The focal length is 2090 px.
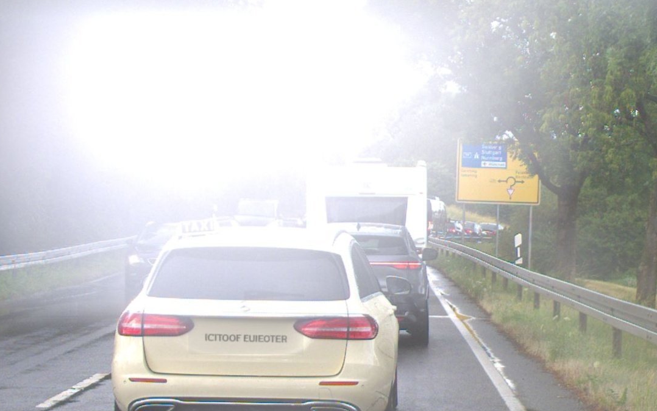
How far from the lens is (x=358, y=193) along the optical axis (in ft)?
128

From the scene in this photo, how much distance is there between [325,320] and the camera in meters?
12.8

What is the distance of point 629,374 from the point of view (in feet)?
65.1

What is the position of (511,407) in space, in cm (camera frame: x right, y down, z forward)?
(150, 165, 1711)

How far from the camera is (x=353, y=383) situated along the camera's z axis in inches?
503

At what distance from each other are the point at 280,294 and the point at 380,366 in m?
0.75

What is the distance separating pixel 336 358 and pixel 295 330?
0.31 meters

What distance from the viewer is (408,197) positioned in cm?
3902

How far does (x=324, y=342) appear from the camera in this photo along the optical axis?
1283 centimetres

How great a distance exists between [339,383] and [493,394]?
19.3 feet

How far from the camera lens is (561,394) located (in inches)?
728

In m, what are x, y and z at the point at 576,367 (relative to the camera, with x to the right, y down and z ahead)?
(2.54, 1.65, 21.35)

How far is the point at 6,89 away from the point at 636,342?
112ft

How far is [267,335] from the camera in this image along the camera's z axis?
1285 centimetres

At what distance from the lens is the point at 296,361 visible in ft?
42.1

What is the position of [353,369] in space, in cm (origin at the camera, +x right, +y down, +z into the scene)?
(15, 100, 1284)

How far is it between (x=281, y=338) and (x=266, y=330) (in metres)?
0.10
